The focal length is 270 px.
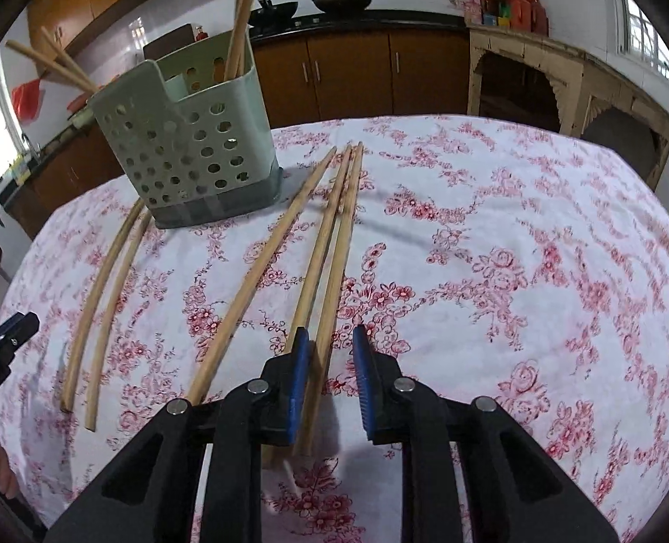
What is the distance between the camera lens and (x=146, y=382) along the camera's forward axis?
0.126m

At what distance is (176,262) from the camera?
18.4cm

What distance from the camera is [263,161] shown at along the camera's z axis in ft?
0.615

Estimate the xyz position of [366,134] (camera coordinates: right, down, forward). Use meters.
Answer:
(0.037, -0.154, 0.274)

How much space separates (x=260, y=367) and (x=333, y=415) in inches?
1.77

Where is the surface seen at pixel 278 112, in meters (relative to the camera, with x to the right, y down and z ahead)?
(-0.289, -0.819, 1.190)

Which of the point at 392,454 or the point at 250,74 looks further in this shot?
the point at 250,74

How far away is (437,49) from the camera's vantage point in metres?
0.889

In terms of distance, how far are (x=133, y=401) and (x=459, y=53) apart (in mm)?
1573

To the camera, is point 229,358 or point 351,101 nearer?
point 229,358

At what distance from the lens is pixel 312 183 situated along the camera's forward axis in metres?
0.218

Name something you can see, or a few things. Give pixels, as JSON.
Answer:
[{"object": "pale carved wooden sideboard", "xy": [563, 75]}]

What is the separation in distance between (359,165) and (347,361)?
0.577 ft

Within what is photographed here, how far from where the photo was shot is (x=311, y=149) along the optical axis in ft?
0.867

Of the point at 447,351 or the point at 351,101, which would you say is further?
the point at 351,101

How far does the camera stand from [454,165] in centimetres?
22.3

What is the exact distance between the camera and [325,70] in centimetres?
101.8

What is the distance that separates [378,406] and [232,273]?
0.432 ft
